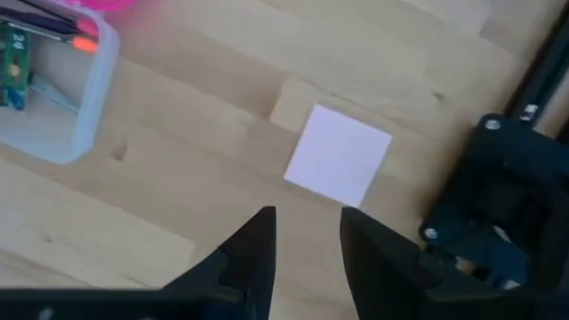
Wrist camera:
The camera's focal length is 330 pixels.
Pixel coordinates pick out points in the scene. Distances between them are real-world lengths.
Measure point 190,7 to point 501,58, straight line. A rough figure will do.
About 28 cm
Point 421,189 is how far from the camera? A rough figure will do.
About 31 cm
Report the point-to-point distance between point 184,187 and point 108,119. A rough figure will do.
About 10 cm
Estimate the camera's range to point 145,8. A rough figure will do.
About 29 cm
